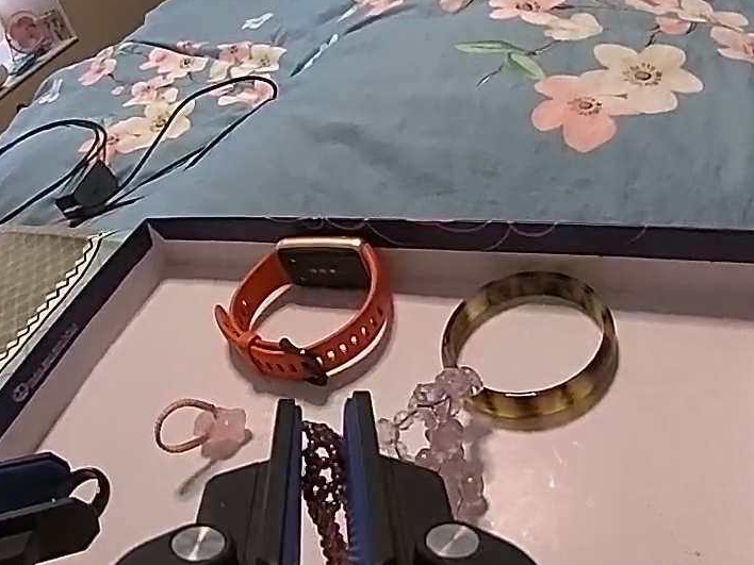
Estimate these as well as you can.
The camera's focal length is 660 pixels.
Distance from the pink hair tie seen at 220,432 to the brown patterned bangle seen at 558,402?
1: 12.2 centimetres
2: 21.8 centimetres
1
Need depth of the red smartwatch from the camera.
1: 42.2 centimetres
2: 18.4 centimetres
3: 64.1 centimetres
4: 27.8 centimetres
4
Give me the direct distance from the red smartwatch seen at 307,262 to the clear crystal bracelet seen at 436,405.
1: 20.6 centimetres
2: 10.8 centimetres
2
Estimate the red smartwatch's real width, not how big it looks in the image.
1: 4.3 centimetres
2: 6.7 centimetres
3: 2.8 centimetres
2
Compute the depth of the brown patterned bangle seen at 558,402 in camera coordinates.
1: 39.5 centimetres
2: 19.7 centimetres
2
